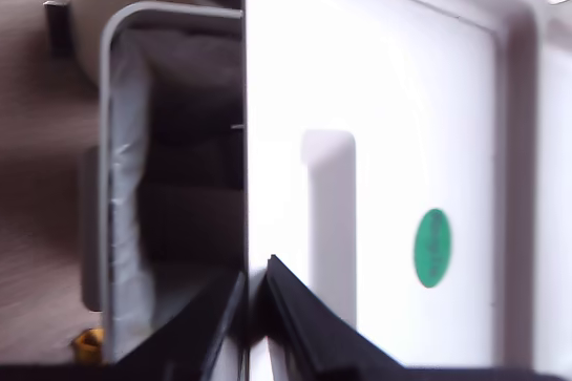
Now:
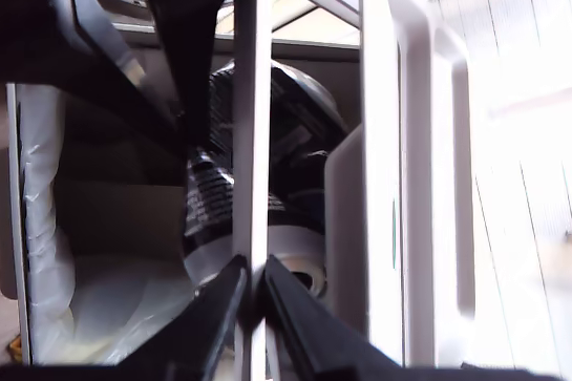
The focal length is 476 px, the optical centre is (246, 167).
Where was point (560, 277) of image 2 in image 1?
out of view
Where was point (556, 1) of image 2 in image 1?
out of view
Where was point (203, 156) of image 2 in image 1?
moved
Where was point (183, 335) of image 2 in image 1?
on the gripper
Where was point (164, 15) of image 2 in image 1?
moved
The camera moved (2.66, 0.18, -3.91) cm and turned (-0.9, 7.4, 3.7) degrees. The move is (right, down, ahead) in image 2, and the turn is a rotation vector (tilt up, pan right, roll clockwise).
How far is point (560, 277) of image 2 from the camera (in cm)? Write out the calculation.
In image 1: out of view, so can't triangulate
Depth by eye ≈ 58.7 cm
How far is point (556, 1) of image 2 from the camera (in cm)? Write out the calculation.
In image 1: out of view, so can't triangulate
Depth by eye ≈ 48.8 cm
